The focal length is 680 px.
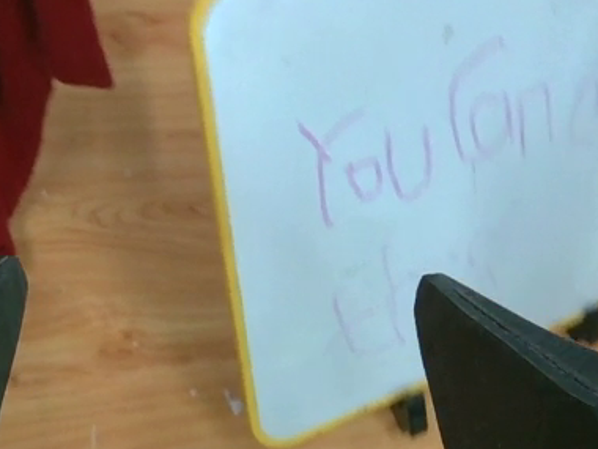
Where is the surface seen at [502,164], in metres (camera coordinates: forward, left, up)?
(0.412, -0.117, 0.035)

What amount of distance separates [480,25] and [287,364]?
0.213 metres

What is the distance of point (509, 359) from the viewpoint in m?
0.107

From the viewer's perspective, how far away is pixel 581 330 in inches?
20.51

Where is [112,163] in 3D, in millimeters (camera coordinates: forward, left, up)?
(514, 146, 48)

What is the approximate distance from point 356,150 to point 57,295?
0.775ft

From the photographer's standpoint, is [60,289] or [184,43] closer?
[60,289]

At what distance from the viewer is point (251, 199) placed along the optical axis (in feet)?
1.109

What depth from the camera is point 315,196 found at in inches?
14.03

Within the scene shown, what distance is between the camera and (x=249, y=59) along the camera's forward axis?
30.8 cm

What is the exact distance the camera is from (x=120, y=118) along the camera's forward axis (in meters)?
0.534

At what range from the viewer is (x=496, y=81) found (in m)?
0.385

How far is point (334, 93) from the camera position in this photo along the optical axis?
0.338 m

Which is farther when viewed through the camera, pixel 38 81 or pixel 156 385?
pixel 156 385

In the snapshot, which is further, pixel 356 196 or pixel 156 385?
pixel 156 385

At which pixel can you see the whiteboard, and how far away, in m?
[488, 129], 0.396 m

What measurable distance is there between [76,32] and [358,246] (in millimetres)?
188

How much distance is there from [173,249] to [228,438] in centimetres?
13.8
